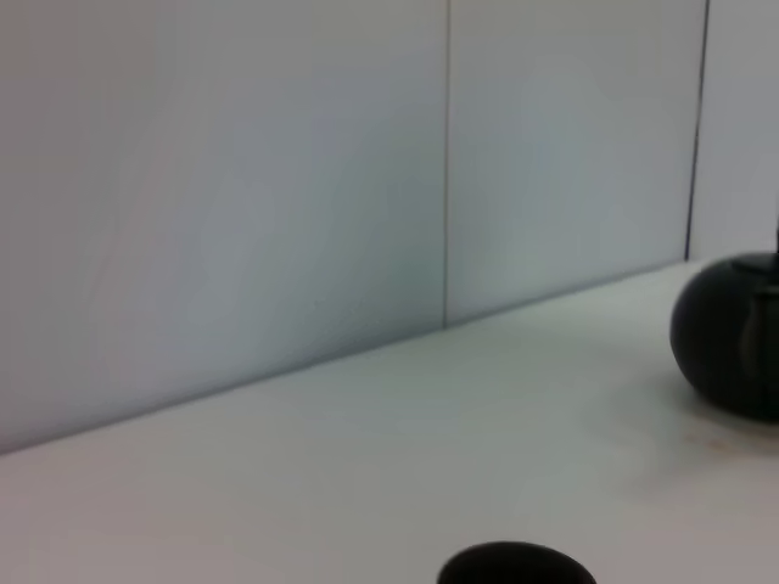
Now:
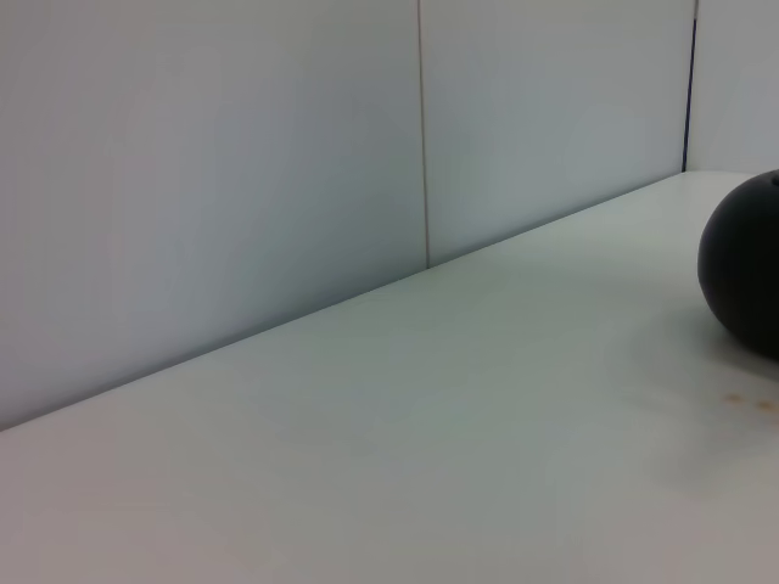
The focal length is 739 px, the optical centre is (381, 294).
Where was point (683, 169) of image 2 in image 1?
[685, 258]
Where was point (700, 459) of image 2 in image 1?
[654, 481]
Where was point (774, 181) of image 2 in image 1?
[733, 266]
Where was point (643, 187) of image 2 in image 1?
[646, 272]
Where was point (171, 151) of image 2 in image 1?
[236, 213]
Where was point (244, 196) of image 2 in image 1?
[291, 253]
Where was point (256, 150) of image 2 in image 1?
[304, 216]
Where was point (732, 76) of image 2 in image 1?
[730, 178]
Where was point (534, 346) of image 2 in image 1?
[530, 393]
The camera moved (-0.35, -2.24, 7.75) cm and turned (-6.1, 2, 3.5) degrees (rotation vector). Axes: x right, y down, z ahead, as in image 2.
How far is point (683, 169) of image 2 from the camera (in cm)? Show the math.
In image 1: (685, 258)
Lens distortion: small
With the camera's turn undone = (685, 258) rotated by (6.1, -2, -3.5) degrees = (654, 162)
Parallax in x = 654 - 683 = -29 px
Pixels from centre = 654 - 381 = 273 px
Depth = (focal length * move right - pixels from centre * move ahead) / parallax = (739 * (-0.35) - 273 * 7.75) / (-29) = (-258.65 - 2115.75) / (-29) = -2374.4 / (-29) = 81.9 cm
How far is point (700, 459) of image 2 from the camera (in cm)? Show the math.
In image 1: (654, 481)
Lens distortion: small
With the camera's turn undone = (654, 481) rotated by (6.1, -2, -3.5) degrees = (628, 382)
Parallax in y = 382 - 459 = -77 px
Pixels from centre = 382 - 294 = 88 px
Depth = (focal length * move down - pixels from centre * move ahead) / parallax = (739 * (-2.24) - 88 * 7.75) / (-77) = (-1655.36 - 682) / (-77) = -2337.36 / (-77) = 30.4 cm
